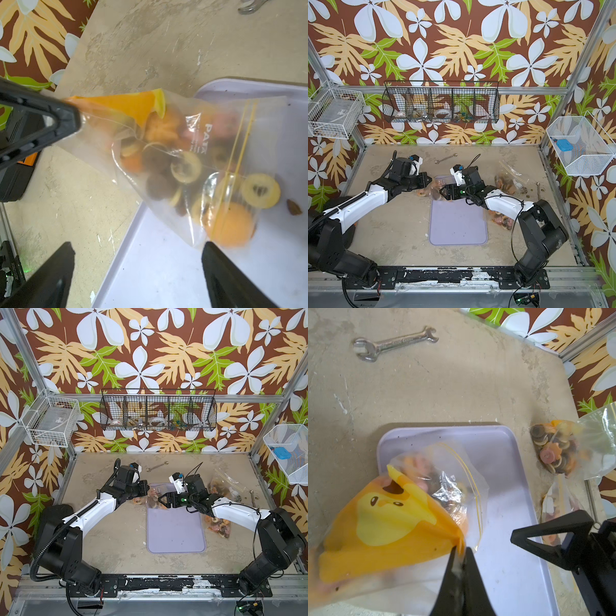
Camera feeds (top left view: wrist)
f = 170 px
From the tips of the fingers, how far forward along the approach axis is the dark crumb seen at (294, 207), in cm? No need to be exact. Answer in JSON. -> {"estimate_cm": 5}
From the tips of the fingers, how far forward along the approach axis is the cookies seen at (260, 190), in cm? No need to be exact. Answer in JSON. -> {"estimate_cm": 7}
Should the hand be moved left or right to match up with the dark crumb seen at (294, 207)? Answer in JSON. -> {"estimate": "right"}
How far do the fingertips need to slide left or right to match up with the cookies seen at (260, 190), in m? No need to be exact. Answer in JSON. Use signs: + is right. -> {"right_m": 0.12}
